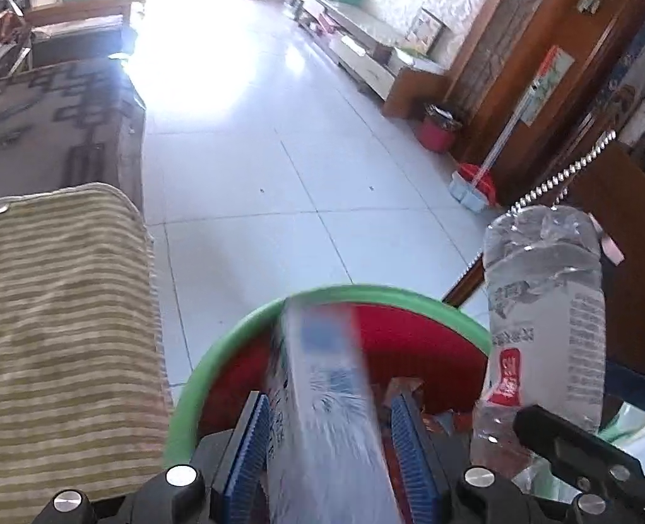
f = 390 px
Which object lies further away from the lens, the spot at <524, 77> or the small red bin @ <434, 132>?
The small red bin @ <434, 132>, I'd say.

